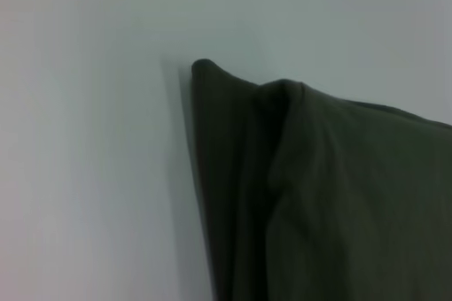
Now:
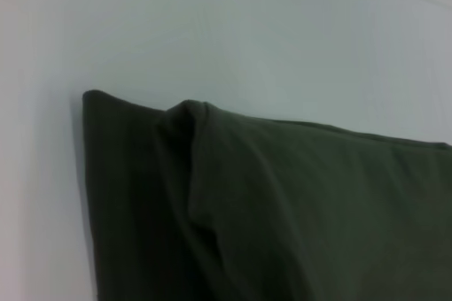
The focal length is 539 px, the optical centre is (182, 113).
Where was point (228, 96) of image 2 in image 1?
[294, 59]
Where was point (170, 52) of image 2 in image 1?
[242, 11]
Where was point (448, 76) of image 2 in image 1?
out of view
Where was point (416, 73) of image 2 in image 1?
out of view
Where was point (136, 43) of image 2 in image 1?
out of view
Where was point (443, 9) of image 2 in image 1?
out of view
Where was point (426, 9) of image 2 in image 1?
out of view
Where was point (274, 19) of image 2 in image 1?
out of view
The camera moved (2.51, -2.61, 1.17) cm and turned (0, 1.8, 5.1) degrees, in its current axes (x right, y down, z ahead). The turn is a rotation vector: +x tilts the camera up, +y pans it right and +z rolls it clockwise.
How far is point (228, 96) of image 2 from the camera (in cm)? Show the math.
Match in image 1: (294, 59)
Lens distortion: small
Without the rotation = (294, 59) rotated by (0, -1.8, -5.1) degrees = (271, 50)
Parallax in y = 50 - 96 = -46 px
Pixels from centre = 50 - 113 = -63 px
Depth = (focal length × move down - pixels from centre × move ahead) / parallax = (539 × (-2.61) - (-63) × 1.17) / (-46) = (-1406.79 - (-73.71)) / (-46) = -1333.08 / (-46) = 29.0 cm
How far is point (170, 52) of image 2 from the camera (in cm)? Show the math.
Match in image 1: (242, 11)
Lens distortion: small
Without the rotation = (242, 11) rotated by (0, -1.8, -5.1) degrees = (216, 7)
Parallax in x = 216 - 170 = 46 px
Pixels from centre = 216 - 182 = 34 px
Depth = (focal length × move right - pixels from centre × move ahead) / parallax = (539 × 2.51 - 34 × 1.17) / 46 = (1352.89 - 39.78) / 46 = 1313.11 / 46 = 28.5 cm
